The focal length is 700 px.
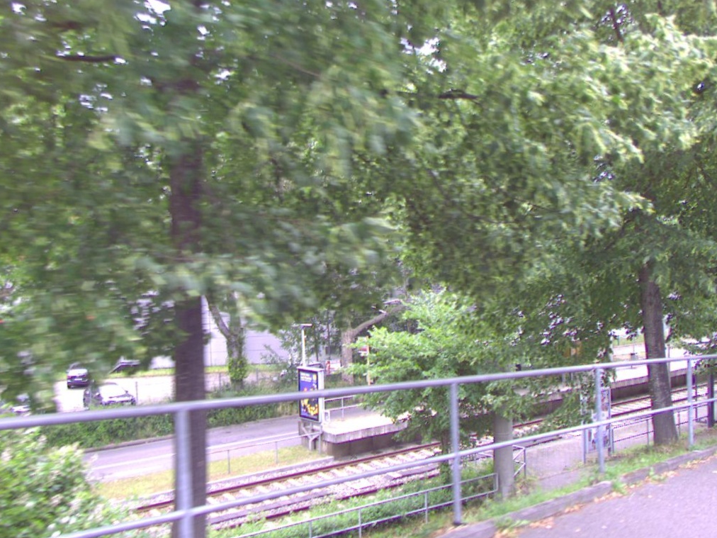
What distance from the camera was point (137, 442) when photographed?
30.4 m

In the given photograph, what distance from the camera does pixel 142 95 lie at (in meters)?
2.44

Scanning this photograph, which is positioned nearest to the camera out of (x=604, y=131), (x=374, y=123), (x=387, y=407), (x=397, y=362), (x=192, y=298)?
(x=374, y=123)

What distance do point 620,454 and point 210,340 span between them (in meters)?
21.6

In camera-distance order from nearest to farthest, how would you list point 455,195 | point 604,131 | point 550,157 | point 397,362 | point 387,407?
1. point 604,131
2. point 550,157
3. point 455,195
4. point 397,362
5. point 387,407

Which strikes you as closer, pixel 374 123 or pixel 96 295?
pixel 374 123

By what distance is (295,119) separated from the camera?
103 inches

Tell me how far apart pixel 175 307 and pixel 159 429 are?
98.2 ft

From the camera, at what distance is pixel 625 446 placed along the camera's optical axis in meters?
24.4

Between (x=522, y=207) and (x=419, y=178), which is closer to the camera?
(x=522, y=207)

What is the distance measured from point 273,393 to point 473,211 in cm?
3208

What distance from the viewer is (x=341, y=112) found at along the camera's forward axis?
2524 millimetres

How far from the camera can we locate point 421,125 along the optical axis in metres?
2.49

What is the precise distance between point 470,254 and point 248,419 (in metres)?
31.2

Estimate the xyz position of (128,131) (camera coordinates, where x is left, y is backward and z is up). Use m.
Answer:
(0.78, -2.33, 0.45)

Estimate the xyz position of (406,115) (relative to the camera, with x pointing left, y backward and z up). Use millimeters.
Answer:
(-157, -2465, 500)

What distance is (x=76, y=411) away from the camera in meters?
33.6

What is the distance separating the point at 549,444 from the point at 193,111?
2942 centimetres

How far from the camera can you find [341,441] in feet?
91.0

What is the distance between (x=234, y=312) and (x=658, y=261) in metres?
6.39

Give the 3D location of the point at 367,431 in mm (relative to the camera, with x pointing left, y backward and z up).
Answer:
(-316, -27655, -6146)

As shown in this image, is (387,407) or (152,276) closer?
(152,276)

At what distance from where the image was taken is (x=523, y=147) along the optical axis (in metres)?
3.93
